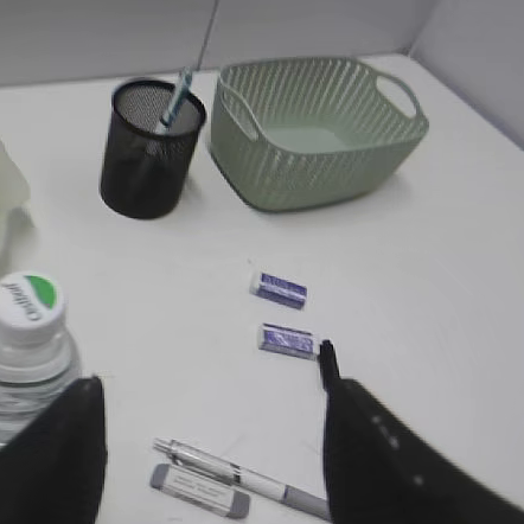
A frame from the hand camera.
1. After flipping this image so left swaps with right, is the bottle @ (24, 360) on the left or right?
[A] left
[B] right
[B]
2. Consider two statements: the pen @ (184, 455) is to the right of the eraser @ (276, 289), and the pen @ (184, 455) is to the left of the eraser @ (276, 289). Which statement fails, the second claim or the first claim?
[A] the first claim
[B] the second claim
[A]
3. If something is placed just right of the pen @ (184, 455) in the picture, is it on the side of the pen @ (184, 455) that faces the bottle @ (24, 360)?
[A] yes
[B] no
[B]
